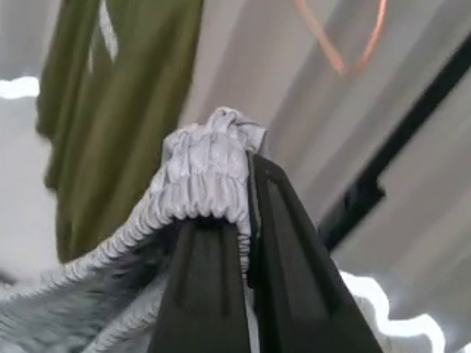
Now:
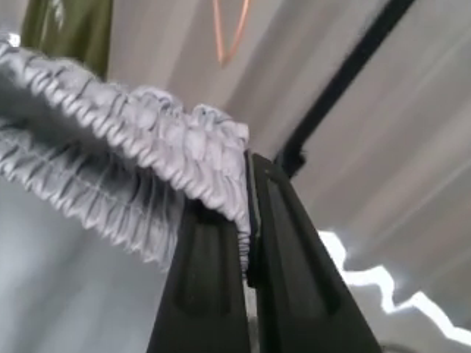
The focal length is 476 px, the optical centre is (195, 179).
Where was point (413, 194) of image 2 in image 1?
[466, 235]
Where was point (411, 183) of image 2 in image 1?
[464, 224]
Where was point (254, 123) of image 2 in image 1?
[291, 162]
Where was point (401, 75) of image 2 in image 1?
[452, 108]
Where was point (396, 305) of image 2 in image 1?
out of view
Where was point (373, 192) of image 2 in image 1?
[421, 234]
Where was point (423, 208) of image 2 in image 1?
out of view
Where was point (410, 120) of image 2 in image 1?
[462, 156]
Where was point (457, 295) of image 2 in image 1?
out of view
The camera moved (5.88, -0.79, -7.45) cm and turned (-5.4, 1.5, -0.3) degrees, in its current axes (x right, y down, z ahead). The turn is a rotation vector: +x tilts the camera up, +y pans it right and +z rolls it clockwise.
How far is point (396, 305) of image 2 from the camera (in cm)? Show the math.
Match in image 1: out of view, so can't triangulate
Estimated depth: about 149.0 cm
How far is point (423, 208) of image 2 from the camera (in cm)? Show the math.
Match in image 1: out of view, so can't triangulate
Estimated depth: about 127.7 cm
